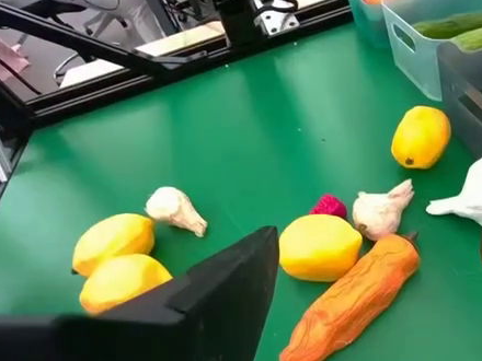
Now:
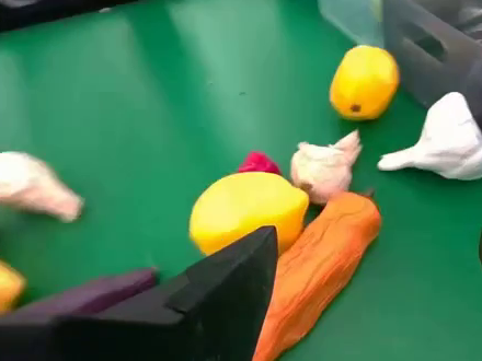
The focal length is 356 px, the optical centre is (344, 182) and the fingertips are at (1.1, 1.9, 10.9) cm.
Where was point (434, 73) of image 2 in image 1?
[479, 132]
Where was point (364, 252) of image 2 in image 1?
[403, 283]
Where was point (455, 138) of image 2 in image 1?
out of view
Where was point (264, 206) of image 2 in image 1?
[327, 242]
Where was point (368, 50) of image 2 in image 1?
[423, 111]
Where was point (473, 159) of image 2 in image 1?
out of view
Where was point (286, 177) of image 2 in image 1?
[347, 219]
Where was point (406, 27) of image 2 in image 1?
[456, 91]
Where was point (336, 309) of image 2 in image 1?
[378, 325]
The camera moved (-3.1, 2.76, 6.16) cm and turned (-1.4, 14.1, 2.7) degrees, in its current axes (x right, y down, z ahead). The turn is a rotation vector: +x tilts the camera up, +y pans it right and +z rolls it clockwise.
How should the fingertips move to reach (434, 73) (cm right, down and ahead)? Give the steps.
Same point in image 1: (479, 132)
Lens distortion: small
Corrected for the turn = (479, 132) rotated by (1.4, -14.1, -2.7) degrees = (383, 122)
Parallax in x = 383 - 434 = -51 px
Pixels from centre = 383 - 344 = 39 px
Depth = (focal length · move right - pixels from centre · move ahead) / parallax = (356 · (-3.1) - 39 · 6.16) / (-51) = (-1103.6 - 240.24) / (-51) = -1343.84 / (-51) = 26.3 cm
Right of the camera = (x - centre x) · depth / focal length = (434 - 344) · 26.3 / 356 = 6.6 cm
Down from the camera = (y - centre y) · depth / focal length = (73 - 182) · 26.3 / 356 = -8.1 cm
Offset = (right, down, depth) - fingertips = (6.6, -8.1, 26.3) - (1.1, 1.9, 10.9) = (5.5, -10.0, 15.4) cm
Between the fingers? no
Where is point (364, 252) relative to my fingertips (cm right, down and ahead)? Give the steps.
Same point in image 1: (403, 283)
Lens distortion: small
Corrected for the turn = (403, 283) rotated by (1.4, -14.1, -2.7) degrees = (319, 272)
Parallax in x = 319 - 364 = -45 px
Pixels from centre = 319 - 344 = -25 px
Depth = (focal length · move right - pixels from centre · move ahead) / parallax = (356 · (-3.1) - (-25) · 6.16) / (-45) = (-1103.6 - (-154)) / (-45) = -949.6 / (-45) = 21.1 cm
Right of the camera = (x - centre x) · depth / focal length = (364 - 344) · 21.1 / 356 = 1.2 cm
Down from the camera = (y - centre y) · depth / focal length = (252 - 182) · 21.1 / 356 = 4.1 cm
Offset = (right, down, depth) - fingertips = (1.2, 4.1, 21.1) - (1.1, 1.9, 10.9) = (0.1, 2.2, 10.2) cm
Between the fingers? no
